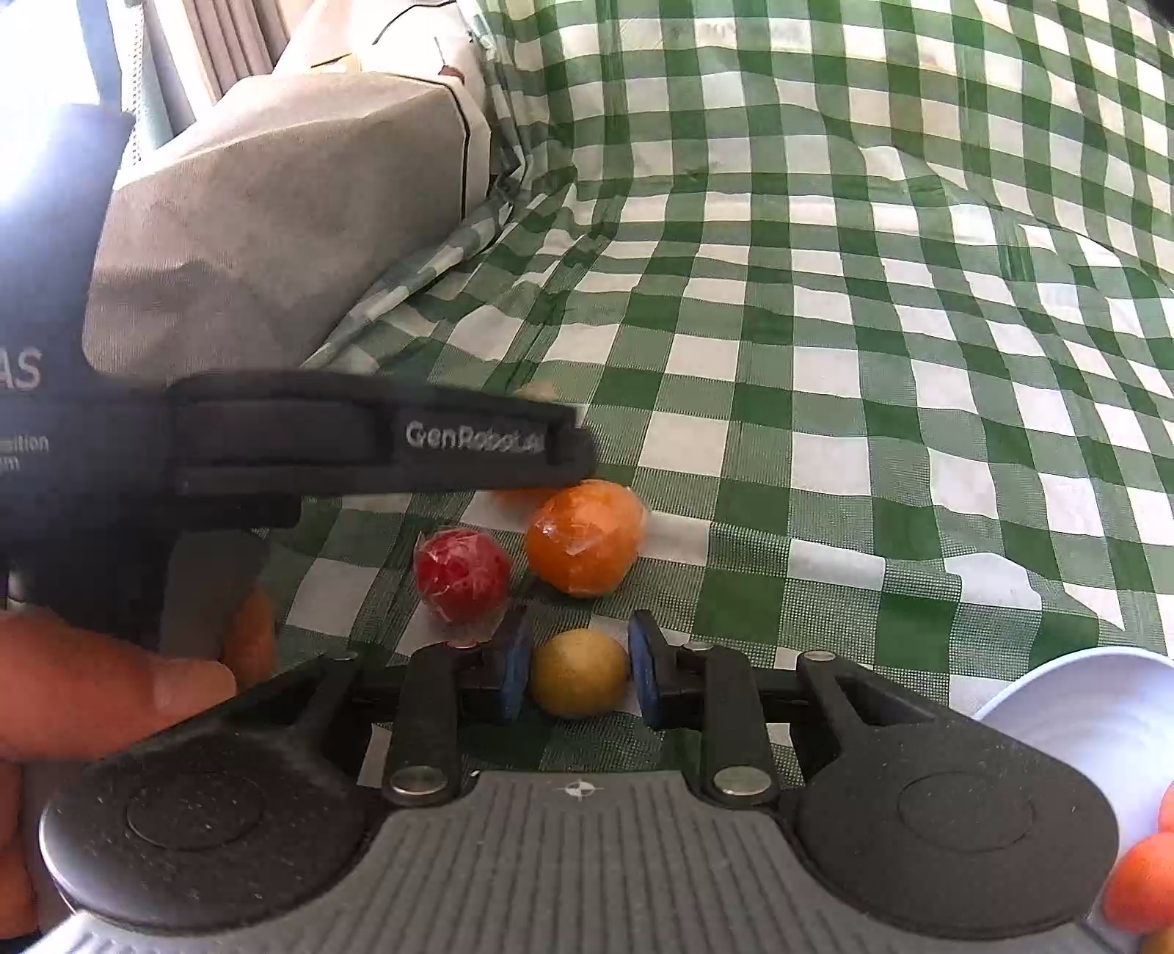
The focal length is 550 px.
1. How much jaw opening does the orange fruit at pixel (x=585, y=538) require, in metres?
roughly 0.035 m
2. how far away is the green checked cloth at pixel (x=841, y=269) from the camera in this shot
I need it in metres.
I'd say 0.298 m.
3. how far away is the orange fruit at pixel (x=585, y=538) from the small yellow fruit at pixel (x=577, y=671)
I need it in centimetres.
Roughly 4.7 cm in a straight line.
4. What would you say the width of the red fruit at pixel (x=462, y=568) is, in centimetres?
Roughly 3.1 cm.
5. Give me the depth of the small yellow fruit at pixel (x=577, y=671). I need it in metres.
Maybe 0.132 m.
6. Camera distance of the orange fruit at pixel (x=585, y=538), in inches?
6.6 in, roughly.
